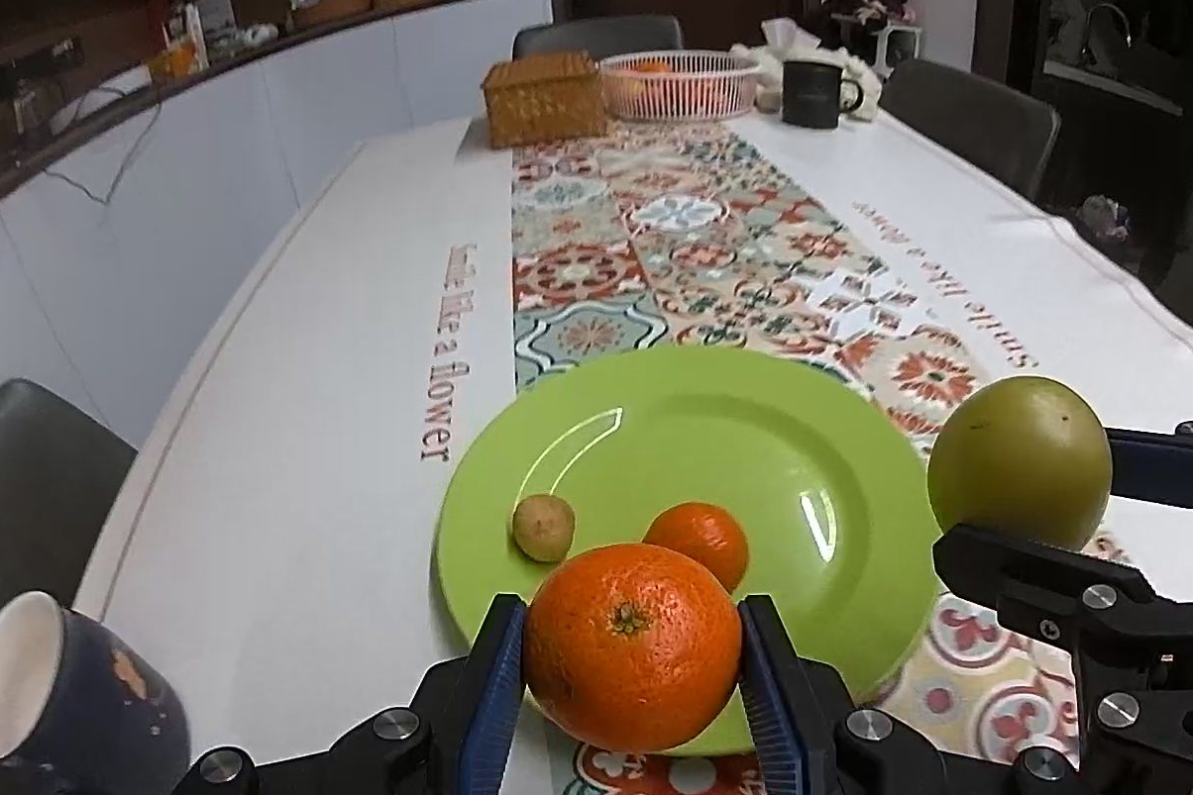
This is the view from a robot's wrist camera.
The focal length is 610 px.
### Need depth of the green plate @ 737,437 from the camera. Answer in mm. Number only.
303

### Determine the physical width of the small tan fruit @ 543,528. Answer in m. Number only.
0.026

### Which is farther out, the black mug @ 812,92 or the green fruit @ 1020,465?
black mug

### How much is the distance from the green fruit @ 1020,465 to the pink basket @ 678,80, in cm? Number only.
79.0

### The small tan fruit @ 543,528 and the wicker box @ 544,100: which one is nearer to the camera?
small tan fruit

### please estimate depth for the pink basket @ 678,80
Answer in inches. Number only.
28.1

